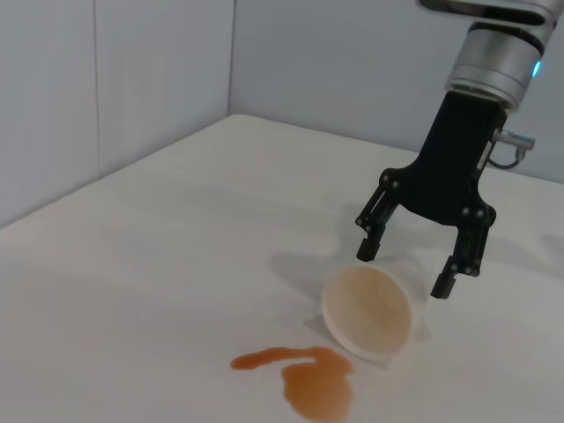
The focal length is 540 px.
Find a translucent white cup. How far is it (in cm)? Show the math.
Pixel: (373, 301)
Opposite edges: (343, 268), (412, 336)
Span in pixels = √((412 - 343)² + (336 - 268)²) = 97 px
Physical span ≈ 7.3 cm
Distance from the camera = focal length · physical span / span in pixels = 540 · 7.3 / 97 = 40.6 cm
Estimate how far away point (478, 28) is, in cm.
39.9
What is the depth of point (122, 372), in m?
0.36
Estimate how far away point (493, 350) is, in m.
0.44
